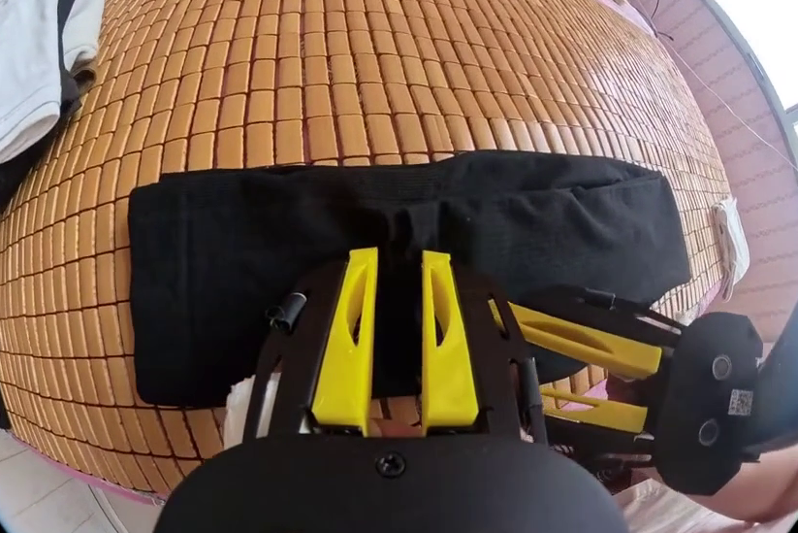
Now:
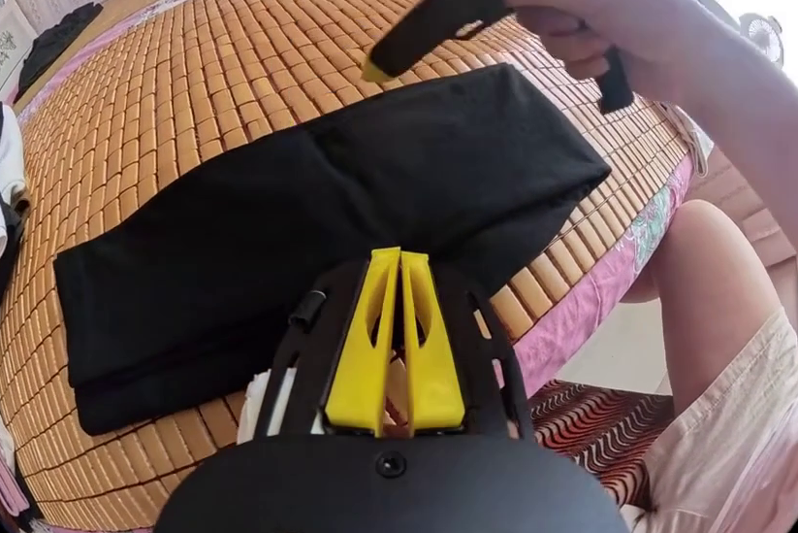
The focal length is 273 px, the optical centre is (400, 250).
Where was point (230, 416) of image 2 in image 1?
hidden
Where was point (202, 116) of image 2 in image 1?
[366, 74]
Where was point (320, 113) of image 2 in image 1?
[494, 138]
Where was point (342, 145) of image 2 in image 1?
[515, 189]
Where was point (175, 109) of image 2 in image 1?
[329, 47]
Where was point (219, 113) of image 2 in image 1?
[388, 81]
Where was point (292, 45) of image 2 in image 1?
[465, 36]
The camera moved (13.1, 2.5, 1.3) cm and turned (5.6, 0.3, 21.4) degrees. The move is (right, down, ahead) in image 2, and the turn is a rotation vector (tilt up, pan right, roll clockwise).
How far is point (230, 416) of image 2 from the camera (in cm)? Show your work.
Same point in image 1: hidden, so can't triangulate
Depth by eye ≈ 15.0 cm
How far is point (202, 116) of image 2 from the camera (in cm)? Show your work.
Same point in image 1: (366, 74)
Lens distortion: too large to triangulate
Depth by eye ≈ 23.4 cm
